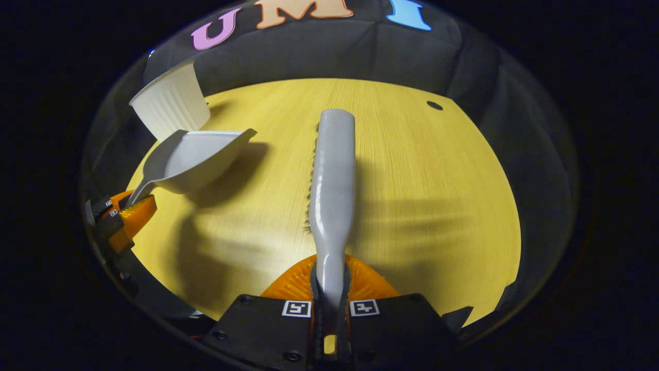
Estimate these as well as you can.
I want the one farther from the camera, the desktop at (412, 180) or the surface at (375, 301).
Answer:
desktop at (412, 180)
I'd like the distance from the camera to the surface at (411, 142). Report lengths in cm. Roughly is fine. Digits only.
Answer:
25
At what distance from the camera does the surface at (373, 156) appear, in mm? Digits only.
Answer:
235
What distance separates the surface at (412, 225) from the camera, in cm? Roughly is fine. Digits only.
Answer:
19
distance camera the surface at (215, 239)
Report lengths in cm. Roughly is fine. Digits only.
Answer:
18
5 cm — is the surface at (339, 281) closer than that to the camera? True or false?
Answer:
False.
